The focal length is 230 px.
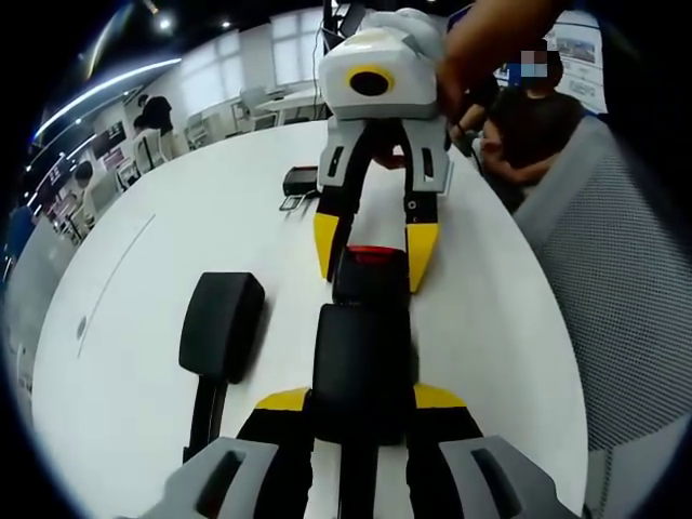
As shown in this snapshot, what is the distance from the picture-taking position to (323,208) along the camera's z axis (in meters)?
0.163

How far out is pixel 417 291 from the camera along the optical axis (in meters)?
0.160

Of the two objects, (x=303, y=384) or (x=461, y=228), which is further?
(x=461, y=228)

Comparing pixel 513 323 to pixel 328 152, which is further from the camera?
pixel 328 152

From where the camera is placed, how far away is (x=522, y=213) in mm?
225

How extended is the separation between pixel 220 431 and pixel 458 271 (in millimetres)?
205

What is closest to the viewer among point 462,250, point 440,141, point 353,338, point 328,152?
point 353,338

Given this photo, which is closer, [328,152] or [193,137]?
[328,152]

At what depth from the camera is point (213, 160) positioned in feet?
1.315

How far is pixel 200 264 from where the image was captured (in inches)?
7.38

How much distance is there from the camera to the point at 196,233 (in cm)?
22.1

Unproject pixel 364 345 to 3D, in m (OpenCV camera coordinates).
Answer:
(0.004, 0.032, 0.105)

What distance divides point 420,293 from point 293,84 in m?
4.378

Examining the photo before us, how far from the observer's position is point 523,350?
123 mm

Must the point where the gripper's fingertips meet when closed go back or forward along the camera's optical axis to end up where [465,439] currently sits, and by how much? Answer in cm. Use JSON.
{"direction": "back", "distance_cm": 6.0}

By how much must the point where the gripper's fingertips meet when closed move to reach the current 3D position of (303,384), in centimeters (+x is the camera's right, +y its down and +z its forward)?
(-3.4, 0.4, 0.6)

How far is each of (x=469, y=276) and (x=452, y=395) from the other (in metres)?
0.110

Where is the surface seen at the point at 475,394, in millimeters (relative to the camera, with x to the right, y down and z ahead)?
(71, 70, 111)

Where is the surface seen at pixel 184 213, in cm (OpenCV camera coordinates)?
(-25.0, -9.2, 25.7)

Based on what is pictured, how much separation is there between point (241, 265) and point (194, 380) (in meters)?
0.105

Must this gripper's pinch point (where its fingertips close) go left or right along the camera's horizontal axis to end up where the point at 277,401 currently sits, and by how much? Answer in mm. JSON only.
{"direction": "left", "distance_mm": 36}

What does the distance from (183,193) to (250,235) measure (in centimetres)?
25.5

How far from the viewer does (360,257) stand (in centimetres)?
14.6

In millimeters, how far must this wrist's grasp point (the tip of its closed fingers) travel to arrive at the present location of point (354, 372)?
23

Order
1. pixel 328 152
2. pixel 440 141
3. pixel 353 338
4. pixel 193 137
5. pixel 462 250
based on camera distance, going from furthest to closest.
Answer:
pixel 193 137 > pixel 462 250 > pixel 328 152 > pixel 440 141 > pixel 353 338

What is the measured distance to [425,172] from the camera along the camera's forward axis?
14.2cm

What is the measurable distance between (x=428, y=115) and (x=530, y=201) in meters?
0.188
